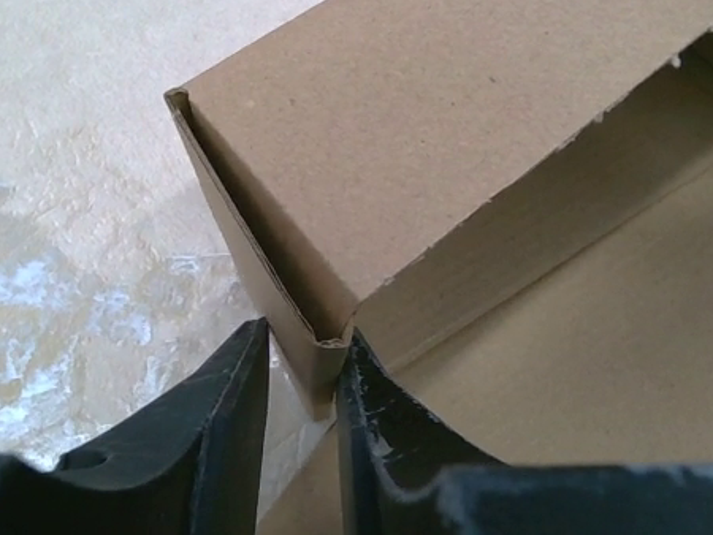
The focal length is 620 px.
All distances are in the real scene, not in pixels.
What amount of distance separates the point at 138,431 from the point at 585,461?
0.13m

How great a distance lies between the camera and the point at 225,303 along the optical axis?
0.18m

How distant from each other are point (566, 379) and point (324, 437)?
7.1cm

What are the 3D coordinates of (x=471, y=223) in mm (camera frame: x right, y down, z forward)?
(35, -14, 192)

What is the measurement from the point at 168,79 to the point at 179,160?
1.24 inches

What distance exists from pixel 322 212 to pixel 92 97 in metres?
0.14

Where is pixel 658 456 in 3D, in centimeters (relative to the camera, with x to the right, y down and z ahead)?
(8.3, 5.2, 17.4)

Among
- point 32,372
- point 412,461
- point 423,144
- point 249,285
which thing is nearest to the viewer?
point 412,461

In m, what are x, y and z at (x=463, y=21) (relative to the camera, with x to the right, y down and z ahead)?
(0.019, -0.044, 0.109)

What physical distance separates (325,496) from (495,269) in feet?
0.27

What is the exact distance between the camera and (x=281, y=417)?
0.17 meters

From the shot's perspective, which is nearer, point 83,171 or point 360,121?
point 360,121

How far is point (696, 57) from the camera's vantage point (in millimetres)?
215

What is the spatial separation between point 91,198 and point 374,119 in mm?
123

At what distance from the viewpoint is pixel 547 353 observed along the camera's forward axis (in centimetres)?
18.1

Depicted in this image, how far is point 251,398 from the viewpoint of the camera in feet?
0.42

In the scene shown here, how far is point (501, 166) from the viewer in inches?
3.84

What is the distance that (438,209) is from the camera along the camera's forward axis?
96 millimetres

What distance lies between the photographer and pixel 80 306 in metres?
0.18

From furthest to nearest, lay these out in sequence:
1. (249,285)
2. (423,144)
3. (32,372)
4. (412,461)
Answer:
1. (32,372)
2. (249,285)
3. (423,144)
4. (412,461)

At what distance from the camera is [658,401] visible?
17.9 centimetres

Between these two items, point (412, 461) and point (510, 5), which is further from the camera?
point (510, 5)
